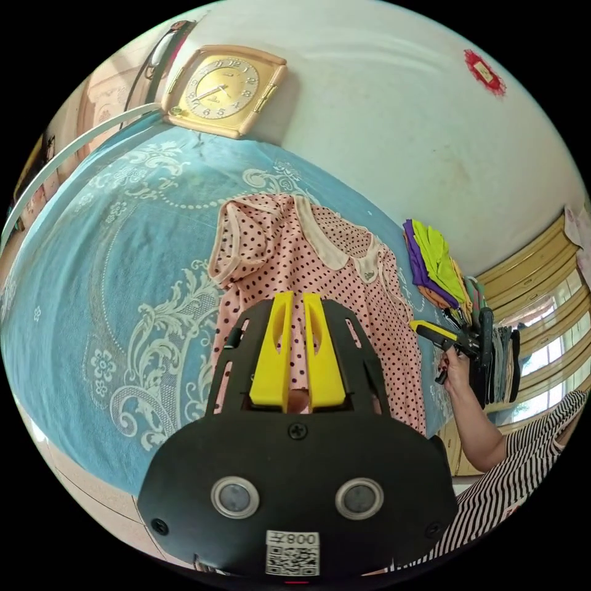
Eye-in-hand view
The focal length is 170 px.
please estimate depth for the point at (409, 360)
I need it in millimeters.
Depth: 380 mm.
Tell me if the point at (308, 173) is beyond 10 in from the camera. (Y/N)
Y.
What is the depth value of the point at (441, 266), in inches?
About 24.2 in.
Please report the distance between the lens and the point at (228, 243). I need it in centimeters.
Its depth is about 27.9 cm.
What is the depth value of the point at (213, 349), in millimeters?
Roughly 205 mm from the viewpoint.
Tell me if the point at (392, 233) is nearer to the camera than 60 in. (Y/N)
Y.
